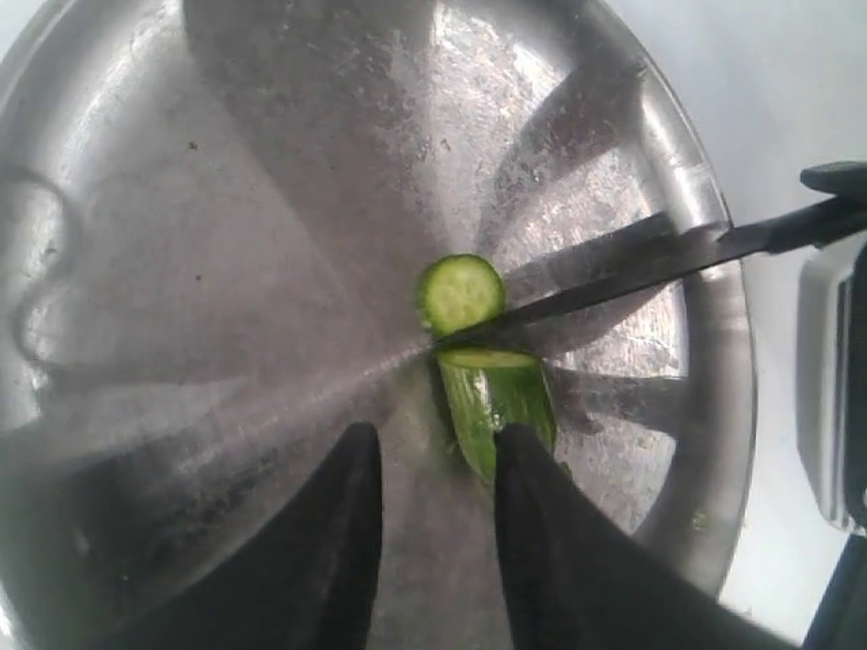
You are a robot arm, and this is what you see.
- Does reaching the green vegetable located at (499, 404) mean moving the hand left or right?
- Right
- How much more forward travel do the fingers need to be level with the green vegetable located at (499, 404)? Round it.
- 4 cm
